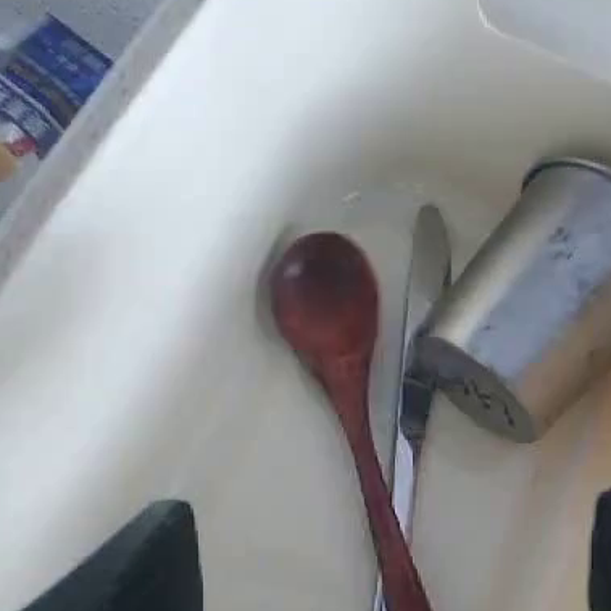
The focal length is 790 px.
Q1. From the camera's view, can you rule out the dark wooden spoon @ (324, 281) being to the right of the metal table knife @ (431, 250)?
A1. yes

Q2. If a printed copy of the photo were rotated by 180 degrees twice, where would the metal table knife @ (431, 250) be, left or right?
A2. right

